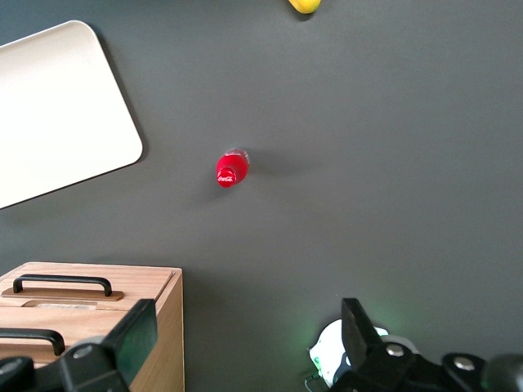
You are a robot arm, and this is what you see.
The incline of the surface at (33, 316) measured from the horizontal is 90°.
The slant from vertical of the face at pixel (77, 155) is 89°.
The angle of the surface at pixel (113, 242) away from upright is 90°.
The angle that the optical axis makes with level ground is 75°.
